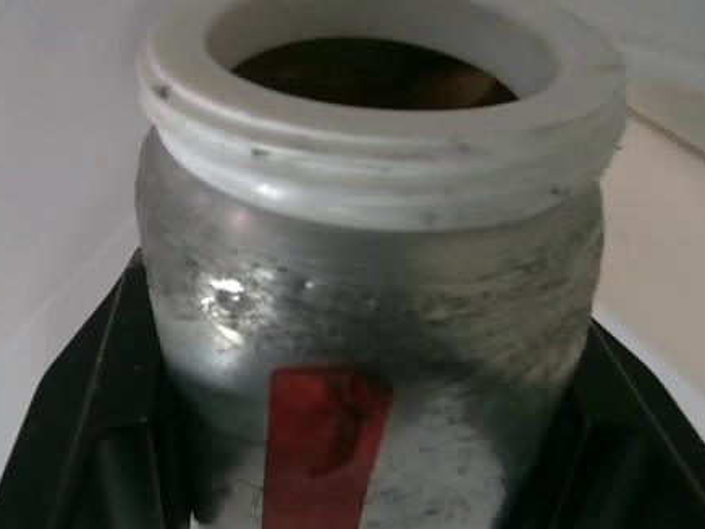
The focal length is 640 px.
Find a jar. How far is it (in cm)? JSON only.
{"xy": [369, 351], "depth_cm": 5.4}
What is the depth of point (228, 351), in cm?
5.7
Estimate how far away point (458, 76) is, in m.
0.066
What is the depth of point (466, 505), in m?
0.064
